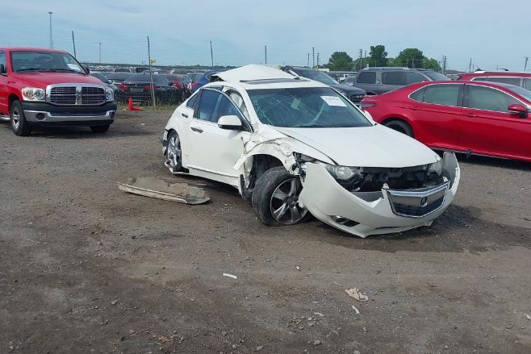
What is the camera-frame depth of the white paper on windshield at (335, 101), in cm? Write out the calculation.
Opposite edges: (320, 96), (346, 106)
Real size across the view ~ 34.5 cm
Size in the image = sqrt((346 - 320)**2 + (106 - 96)**2) = 28 px
Focal length ~ 620 px
Distance = focal length * real size / size in the image = 620 * 34.5 / 28 = 763.9 cm
